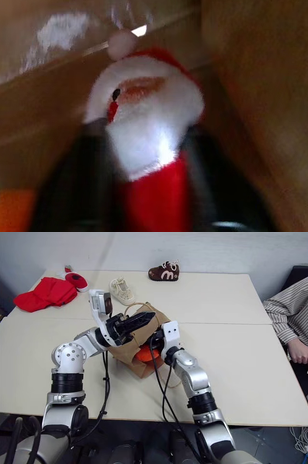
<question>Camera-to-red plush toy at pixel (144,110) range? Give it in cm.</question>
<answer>8.3cm.</answer>
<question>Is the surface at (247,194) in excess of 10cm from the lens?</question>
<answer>No.</answer>
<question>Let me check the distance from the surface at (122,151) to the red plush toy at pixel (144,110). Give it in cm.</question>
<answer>1.2cm.</answer>
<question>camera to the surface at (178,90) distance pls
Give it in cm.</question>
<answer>9.0cm.</answer>
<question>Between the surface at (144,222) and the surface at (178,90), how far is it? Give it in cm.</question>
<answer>3.8cm.</answer>
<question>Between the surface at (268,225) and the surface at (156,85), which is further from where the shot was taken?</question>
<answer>The surface at (156,85).</answer>
